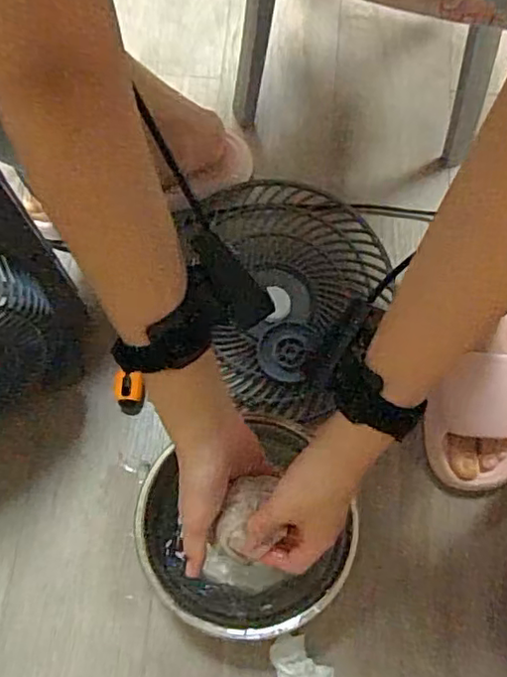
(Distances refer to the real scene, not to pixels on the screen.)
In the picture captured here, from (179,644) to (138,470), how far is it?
0.176 meters

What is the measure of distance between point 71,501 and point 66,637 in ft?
0.425

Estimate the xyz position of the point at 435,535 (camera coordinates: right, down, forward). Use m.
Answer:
(0.184, 0.200, 0.599)

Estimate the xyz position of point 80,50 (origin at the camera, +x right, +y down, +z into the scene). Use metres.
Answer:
(-0.082, -0.136, 0.309)

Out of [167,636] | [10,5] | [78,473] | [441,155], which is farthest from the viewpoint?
[441,155]

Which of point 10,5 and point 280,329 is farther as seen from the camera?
point 280,329

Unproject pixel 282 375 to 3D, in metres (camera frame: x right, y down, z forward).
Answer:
(0.031, 0.042, 0.656)

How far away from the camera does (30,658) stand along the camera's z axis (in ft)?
1.850

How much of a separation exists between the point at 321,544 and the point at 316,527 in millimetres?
22

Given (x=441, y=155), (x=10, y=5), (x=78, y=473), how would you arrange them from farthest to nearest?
(x=441, y=155) > (x=78, y=473) > (x=10, y=5)

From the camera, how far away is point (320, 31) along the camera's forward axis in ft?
2.733

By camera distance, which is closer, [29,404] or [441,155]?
[29,404]

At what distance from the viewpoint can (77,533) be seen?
603 mm

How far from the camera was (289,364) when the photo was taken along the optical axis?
2.164ft

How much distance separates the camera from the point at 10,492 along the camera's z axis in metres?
0.621

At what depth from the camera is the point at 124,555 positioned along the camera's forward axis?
595mm

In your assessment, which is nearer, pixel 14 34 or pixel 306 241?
pixel 14 34

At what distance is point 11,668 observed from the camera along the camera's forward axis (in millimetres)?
561

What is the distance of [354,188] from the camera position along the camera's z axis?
722 mm

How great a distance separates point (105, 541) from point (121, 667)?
4.68 inches

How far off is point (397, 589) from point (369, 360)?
1.030ft

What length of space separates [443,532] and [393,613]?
9.5 centimetres

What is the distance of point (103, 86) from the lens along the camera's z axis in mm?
323
